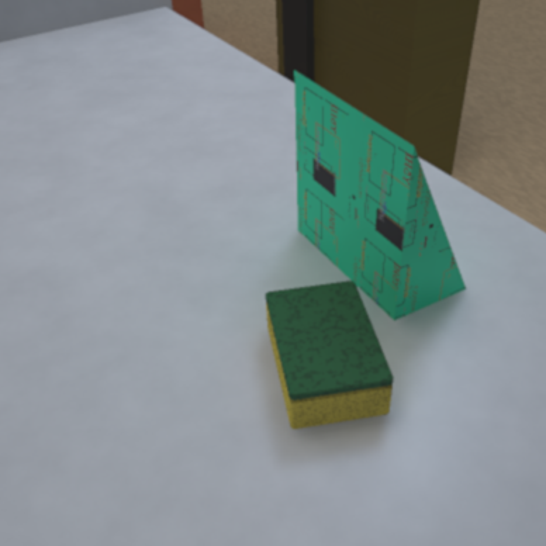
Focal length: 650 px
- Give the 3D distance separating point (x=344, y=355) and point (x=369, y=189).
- 13.1 centimeters
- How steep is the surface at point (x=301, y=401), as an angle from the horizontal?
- 88°
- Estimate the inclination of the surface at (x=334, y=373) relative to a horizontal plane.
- 0°
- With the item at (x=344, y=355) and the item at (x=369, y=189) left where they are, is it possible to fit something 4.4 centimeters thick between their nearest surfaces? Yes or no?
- no
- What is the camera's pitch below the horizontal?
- 38°
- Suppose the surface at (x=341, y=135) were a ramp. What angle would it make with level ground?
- 90°
